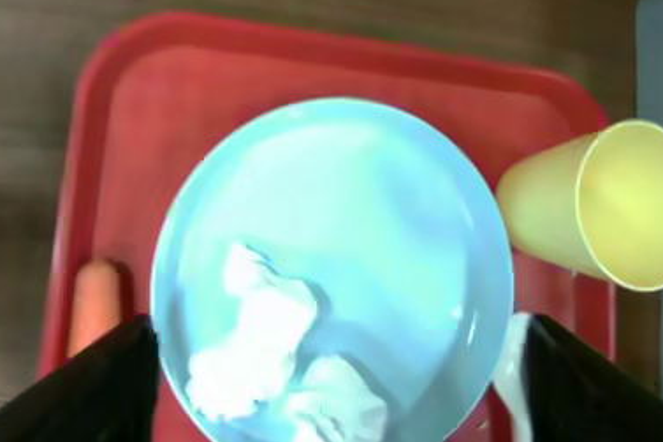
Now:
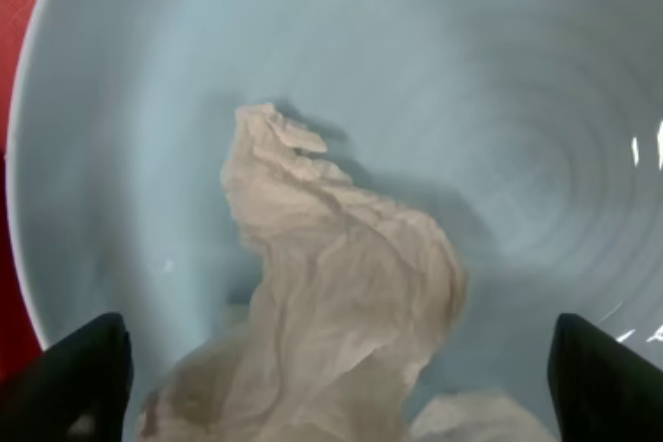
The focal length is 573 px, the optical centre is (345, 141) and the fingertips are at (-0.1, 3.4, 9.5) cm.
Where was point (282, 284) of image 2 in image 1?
[243, 306]
